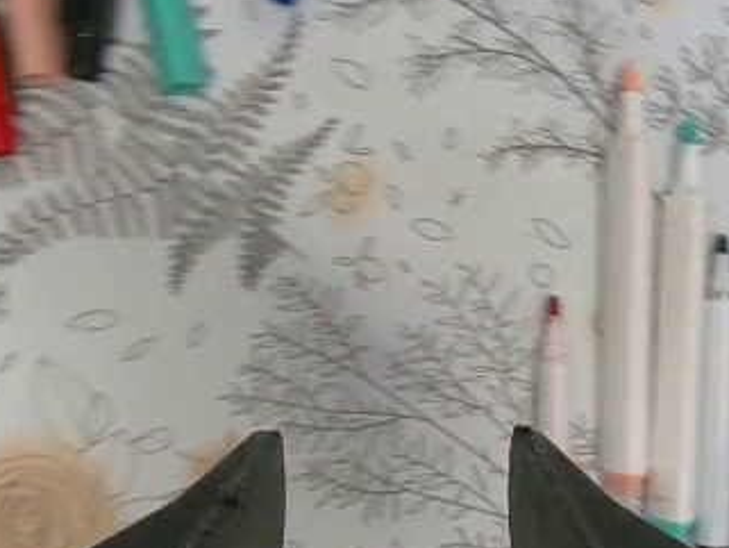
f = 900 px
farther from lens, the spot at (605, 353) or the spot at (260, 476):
The spot at (605, 353)
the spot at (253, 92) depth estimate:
23 centimetres
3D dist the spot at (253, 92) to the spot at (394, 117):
4 centimetres
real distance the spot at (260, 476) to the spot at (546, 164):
14 centimetres
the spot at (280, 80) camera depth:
23 centimetres
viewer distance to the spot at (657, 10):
24 centimetres
